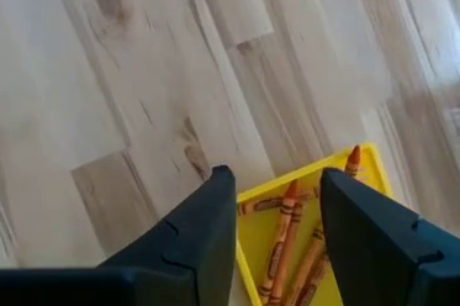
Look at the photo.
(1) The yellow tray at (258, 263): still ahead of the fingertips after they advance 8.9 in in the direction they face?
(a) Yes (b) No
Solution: b
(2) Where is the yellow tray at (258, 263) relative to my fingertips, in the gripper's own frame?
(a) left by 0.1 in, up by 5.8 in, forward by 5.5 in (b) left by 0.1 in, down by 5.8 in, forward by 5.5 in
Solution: b
